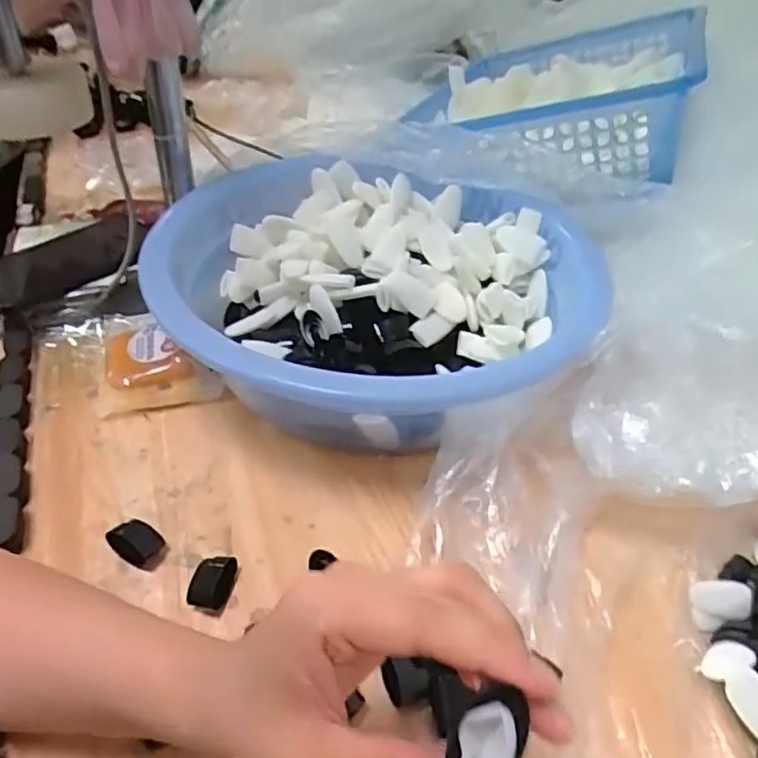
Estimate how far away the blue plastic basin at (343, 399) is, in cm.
50.1
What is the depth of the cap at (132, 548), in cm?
39.4
